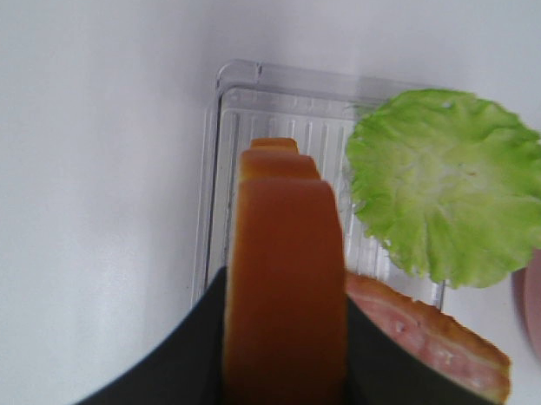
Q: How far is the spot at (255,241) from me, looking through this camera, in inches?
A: Somewhere near 2.9 inches.
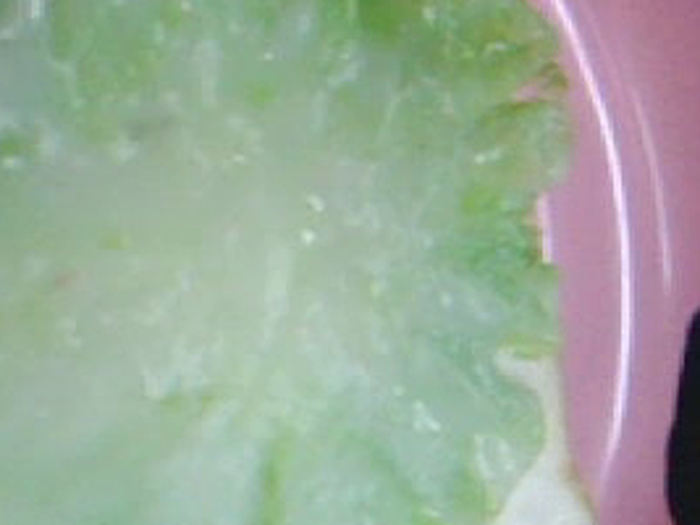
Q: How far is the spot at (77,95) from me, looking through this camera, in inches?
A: Somewhere near 5.9 inches.
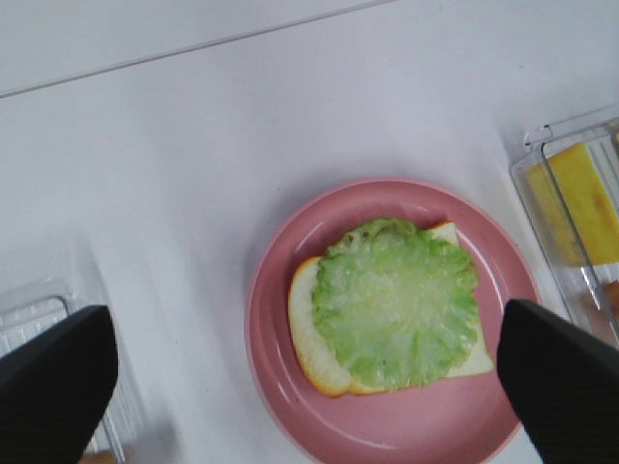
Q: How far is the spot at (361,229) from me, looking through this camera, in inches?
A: Somewhere near 13.1 inches.
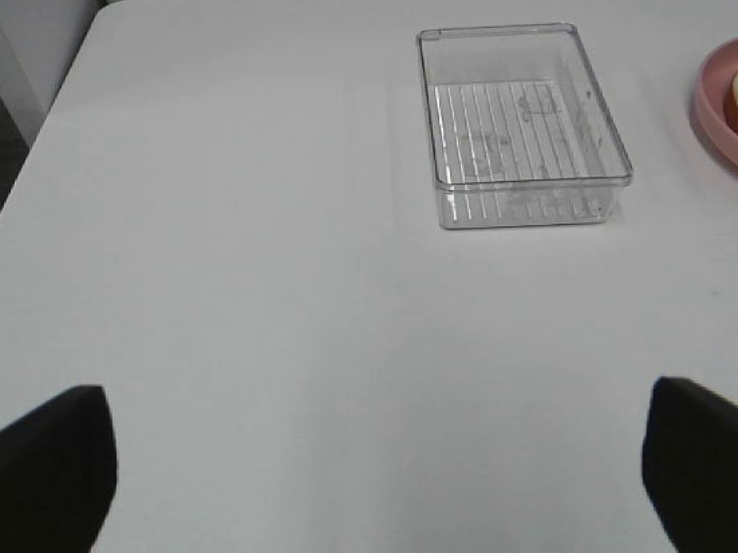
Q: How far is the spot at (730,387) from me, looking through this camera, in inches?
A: Somewhere near 15.5 inches.
